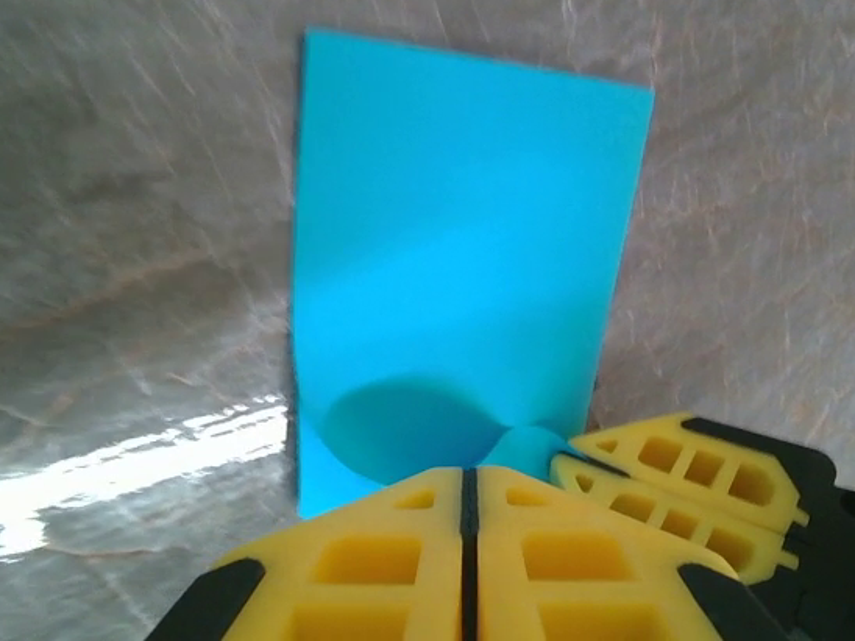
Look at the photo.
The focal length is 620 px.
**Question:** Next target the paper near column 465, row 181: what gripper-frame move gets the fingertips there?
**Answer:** 0.001 m to the left / 0.029 m up / 0.065 m forward

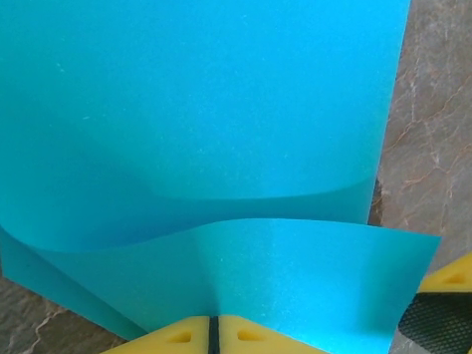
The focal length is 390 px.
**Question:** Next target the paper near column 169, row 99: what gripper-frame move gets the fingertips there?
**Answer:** 0.009 m to the left / 0.055 m up / 0.005 m forward

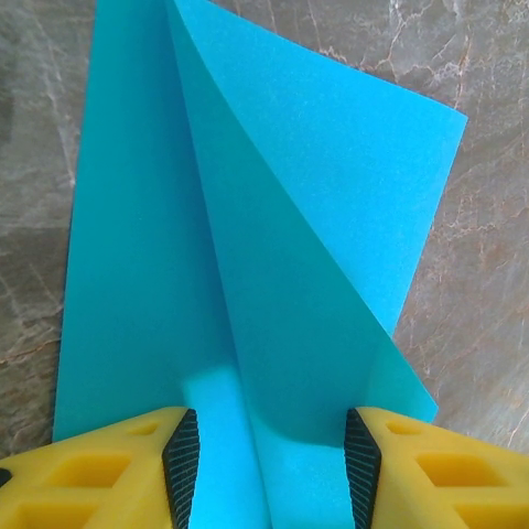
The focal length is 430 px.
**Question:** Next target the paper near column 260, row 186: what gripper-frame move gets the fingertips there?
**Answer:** 0.002 m to the left / 0.050 m up / 0.011 m forward

